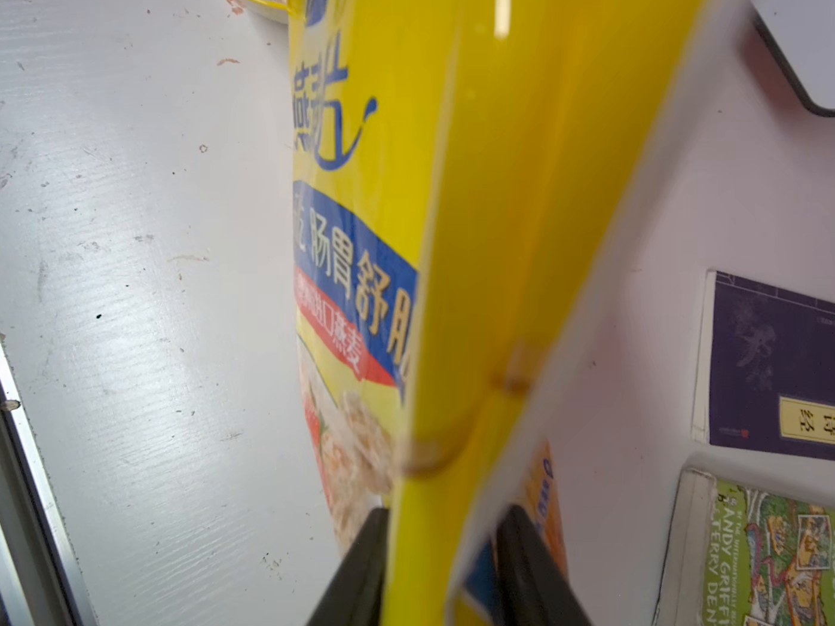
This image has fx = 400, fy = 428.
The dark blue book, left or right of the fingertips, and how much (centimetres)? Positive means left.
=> -28.6
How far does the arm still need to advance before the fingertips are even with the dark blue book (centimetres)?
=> 22.1
